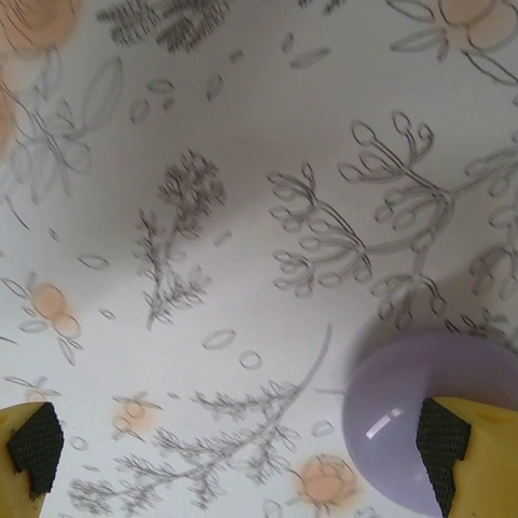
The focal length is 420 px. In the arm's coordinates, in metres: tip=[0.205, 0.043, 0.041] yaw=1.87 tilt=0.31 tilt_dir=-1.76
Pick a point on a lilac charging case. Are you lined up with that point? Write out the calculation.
Lilac charging case: pixel (405, 414)
Spot straight below the gripper: (269, 349)
Error right in the image ≈ 0.036 m
Error up in the image ≈ -0.005 m
Image right, in the arm's axes = (cos(yaw), sin(yaw)) = (cos(1.87), sin(1.87)) = (-0.295, 0.956)
Image up, in the arm's axes = (-sin(yaw), cos(yaw)) = (-0.956, -0.295)
Move = error right * image right + error up * image up = 0.036 * (-0.295, 0.956) + (-0.005) * (-0.956, -0.295) = (-0.006, 0.036) m
Goal = tip + move = (0.205, 0.043) + (-0.006, 0.036) = (0.199, 0.079) m
Length of the move = sqrt((-0.006)^2 + 0.036^2) = 0.036 m
Lined up (within 0.02 m)? 0.036 >= 0.02, so no
